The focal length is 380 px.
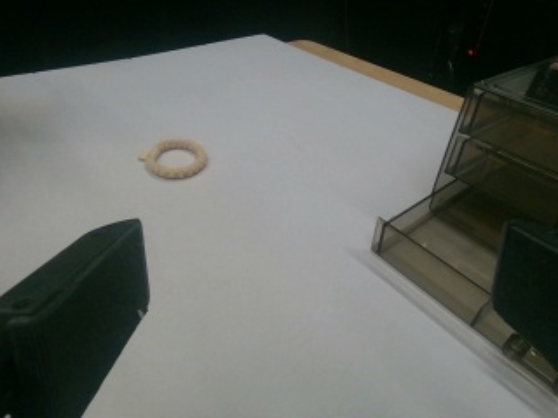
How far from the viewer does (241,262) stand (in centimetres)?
25.1

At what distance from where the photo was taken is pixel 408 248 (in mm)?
230

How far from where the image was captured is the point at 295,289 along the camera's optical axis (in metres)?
0.234

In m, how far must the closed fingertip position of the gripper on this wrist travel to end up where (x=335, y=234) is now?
0.166

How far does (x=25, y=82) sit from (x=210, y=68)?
0.238 metres

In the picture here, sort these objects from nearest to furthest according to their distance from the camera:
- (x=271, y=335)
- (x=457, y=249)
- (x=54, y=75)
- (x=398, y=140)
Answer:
(x=271, y=335) → (x=457, y=249) → (x=398, y=140) → (x=54, y=75)

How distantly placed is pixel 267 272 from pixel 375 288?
0.225 feet

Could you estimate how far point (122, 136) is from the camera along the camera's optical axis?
0.381 m

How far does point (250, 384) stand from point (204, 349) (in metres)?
0.031

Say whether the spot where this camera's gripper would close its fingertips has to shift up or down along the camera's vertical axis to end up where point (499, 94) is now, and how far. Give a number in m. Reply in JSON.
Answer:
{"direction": "up", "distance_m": 0.076}

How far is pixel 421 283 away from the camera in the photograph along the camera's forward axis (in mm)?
236

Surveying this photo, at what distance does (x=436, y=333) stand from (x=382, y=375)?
4.4 centimetres

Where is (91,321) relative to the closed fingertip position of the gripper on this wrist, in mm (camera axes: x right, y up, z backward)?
(-41, -13, 48)

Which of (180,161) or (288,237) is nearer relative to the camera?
(288,237)

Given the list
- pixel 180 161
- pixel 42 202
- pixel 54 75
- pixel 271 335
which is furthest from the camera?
pixel 54 75

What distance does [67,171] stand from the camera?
0.329 meters

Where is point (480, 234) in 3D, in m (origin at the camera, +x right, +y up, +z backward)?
(0.145, -0.018, -0.272)

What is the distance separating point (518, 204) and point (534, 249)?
0.195 meters

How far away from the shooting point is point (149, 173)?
0.330m

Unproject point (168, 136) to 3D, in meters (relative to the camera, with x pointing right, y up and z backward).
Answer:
(-0.112, 0.074, -0.384)

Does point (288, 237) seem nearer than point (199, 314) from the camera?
No

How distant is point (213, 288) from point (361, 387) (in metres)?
0.101

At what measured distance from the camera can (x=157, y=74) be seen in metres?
0.524

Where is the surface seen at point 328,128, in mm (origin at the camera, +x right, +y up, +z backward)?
(53, 87, -406)

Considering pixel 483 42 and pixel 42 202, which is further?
pixel 483 42

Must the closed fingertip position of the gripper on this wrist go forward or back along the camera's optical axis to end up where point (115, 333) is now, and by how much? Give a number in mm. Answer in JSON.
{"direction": "back", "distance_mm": 40}

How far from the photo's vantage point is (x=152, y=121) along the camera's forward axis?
1.350ft
